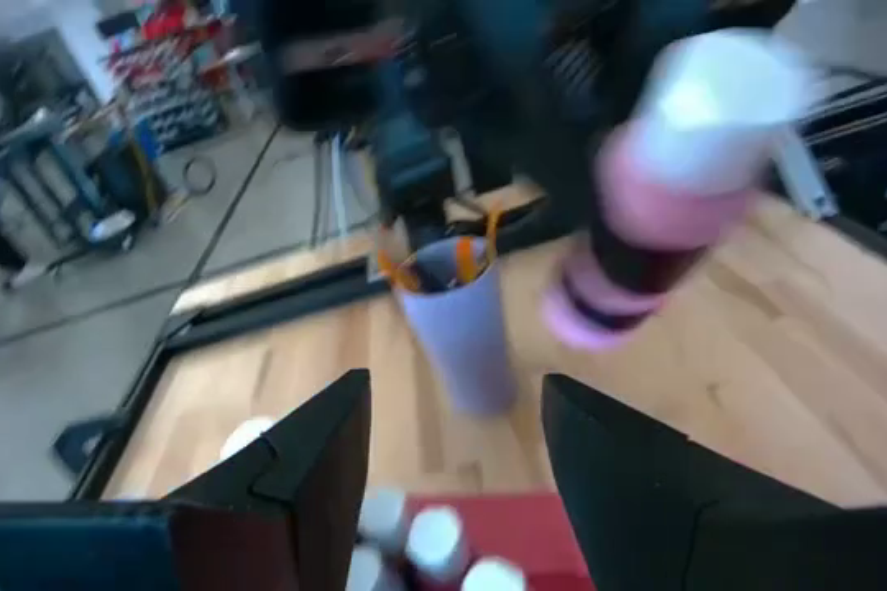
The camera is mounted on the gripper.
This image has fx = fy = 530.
Measured only along the gripper's pointing direction, how far away from the fingertips is the held bottle at column 664, row 181, in cm?
=> 2 cm
how far to the cup at column 462, row 320 from the fingertips
[cm]
=> 27 cm
Which way in the onboard image, up or down, gets the tool pointing at the held bottle at column 664, row 181?
=> up
